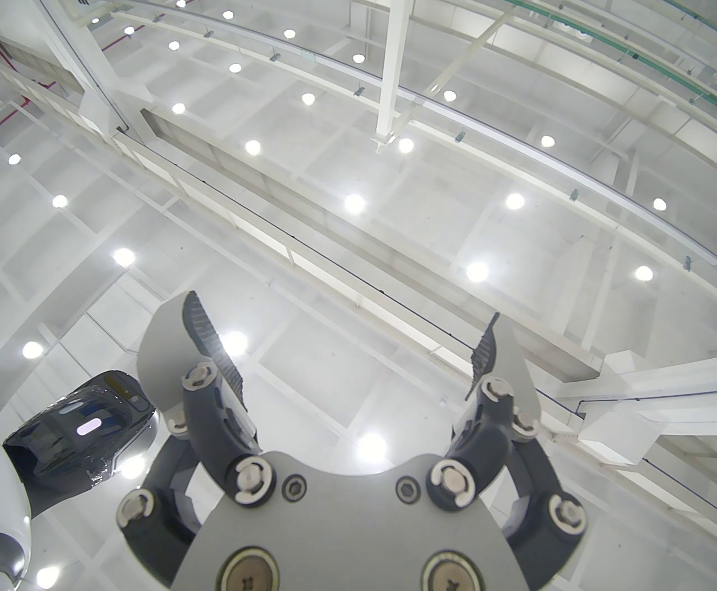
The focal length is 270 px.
In three-dimensional space, how far apart are the spot at (475,223) and the spot at (511,252) in metres?
0.69 metres
Could you estimate how far the spot at (475,223) is from the camera in metres?
4.08 metres
Let me know the depth of the spot at (511,252). (in metres)
4.02 metres
From the camera, how far is the spot at (614,66) in metres?
3.48 metres
What depth would a depth sensor at the camera report for the spot at (396,398) in metres?
4.01 metres
